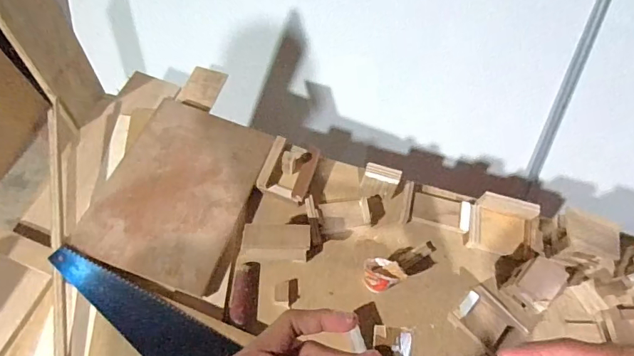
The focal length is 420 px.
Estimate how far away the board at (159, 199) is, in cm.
73.5
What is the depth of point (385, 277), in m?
0.657
